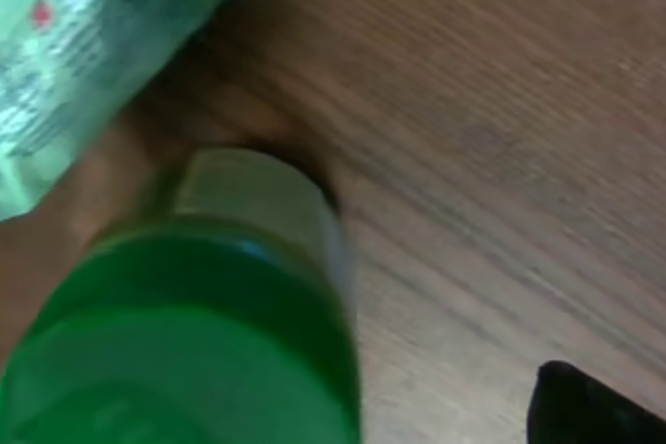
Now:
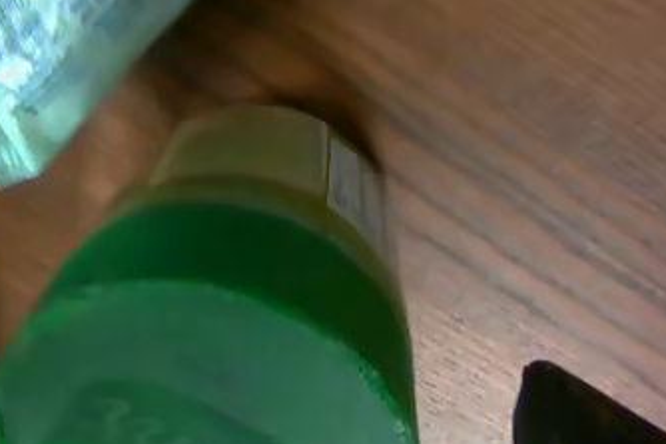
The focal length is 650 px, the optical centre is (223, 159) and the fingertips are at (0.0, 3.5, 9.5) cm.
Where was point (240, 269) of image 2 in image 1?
[213, 292]
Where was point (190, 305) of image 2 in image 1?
[173, 325]
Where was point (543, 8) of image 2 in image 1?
[482, 64]
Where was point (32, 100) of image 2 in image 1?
[27, 144]
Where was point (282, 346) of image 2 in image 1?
[251, 363]
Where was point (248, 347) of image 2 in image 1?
[218, 358]
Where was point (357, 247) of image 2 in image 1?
[314, 273]
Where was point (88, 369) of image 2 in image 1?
[80, 377]
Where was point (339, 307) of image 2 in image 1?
[304, 331]
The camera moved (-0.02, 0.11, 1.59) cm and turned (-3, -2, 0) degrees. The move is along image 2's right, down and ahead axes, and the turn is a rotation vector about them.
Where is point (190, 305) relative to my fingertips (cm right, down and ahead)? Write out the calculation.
In image 1: (173, 325)
Lens distortion: small
Corrected for the turn = (173, 325) rotated by (3, 2, 0) degrees = (196, 289)
Shift in y = 289 − 305 = -16 px
Pixels from centre = 289 − 159 = 130 px
Depth = (focal length × move down − pixels from centre × move ahead) / shift = (650 × 0.11 − 130 × 1.59) / (-16) = (71.5 − 206.7) / (-16) = -135.2 / (-16) = 8.4 cm
Right of the camera = (x − centre x) × depth / focal length = (190 − 223) × 8.4 / 650 = -0.4 cm
Down from the camera = (y − centre y) × depth / focal length = (305 − 159) × 8.4 / 650 = 1.9 cm
Offset = (right, down, depth) − fingertips = (-0.4, 1.9, 8.4) − (0.0, 3.5, 9.5) = (-0.4, -1.6, -1.1) cm
Would closing now pinch that exact spot? no
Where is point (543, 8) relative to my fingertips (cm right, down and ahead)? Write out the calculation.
In image 1: (482, 64)
Lens distortion: small
Corrected for the turn = (482, 64) rotated by (3, 2, 0) degrees = (511, 27)
Shift in x = 511 − 543 = -32 px
Pixels from centre = 511 − 223 = 288 px
Depth = (focal length × move right − pixels from centre × move ahead) / shift = (650 × (-0.02) − 288 × 1.59) / (-32) = (-13 − 457.92) / (-32) = -470.92 / (-32) = 14.7 cm
Right of the camera = (x − centre x) × depth / focal length = (543 − 223) × 14.7 / 650 = 7.2 cm
Down from the camera = (y − centre y) × depth / focal length = (8 − 159) × 14.7 / 650 = -3.4 cm
Offset = (right, down, depth) − fingertips = (7.2, -3.4, 14.7) − (0.0, 3.5, 9.5) = (7.2, -6.9, 5.2) cm
Would closing now pinch that exact spot? no
